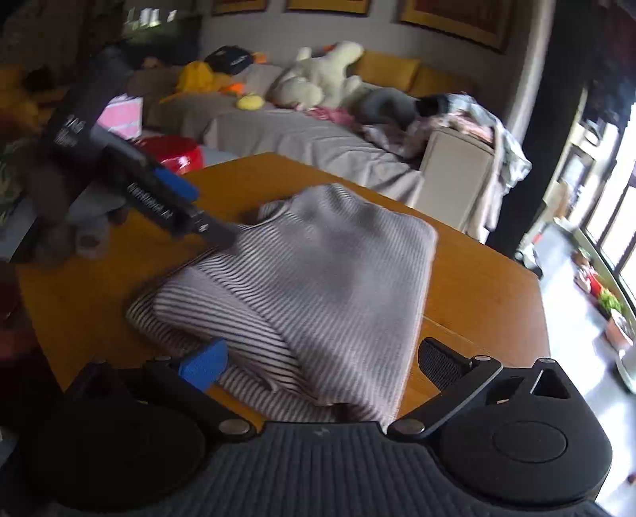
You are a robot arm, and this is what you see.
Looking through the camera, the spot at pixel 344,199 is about 0.358m away.
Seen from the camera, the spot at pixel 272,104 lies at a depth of 1.677m.
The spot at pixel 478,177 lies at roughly 0.888m from the camera.
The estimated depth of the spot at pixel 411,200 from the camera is 1.025m.
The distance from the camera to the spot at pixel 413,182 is 0.999m.
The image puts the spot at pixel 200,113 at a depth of 1.369m.
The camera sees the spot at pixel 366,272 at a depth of 0.259m.
